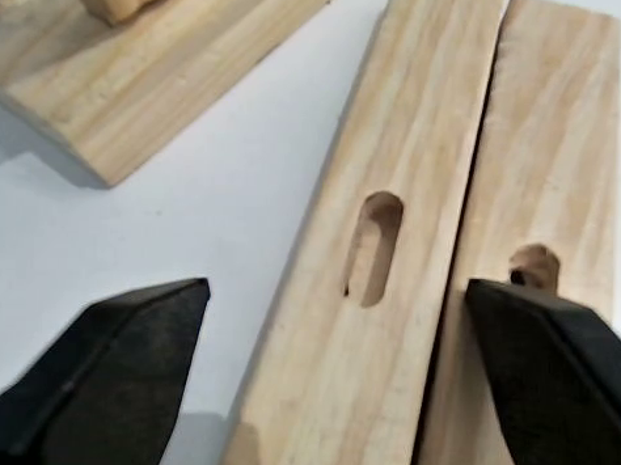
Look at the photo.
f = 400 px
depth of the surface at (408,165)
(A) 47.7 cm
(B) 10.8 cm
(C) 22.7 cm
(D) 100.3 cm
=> B
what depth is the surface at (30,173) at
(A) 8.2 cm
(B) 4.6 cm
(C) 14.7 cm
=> C
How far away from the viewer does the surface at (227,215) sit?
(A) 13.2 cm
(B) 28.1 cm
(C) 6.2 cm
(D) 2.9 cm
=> A
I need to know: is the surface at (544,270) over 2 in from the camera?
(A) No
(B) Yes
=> B
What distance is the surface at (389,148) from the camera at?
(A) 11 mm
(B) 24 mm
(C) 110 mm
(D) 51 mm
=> C
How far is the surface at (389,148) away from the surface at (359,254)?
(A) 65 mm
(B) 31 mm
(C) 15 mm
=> B
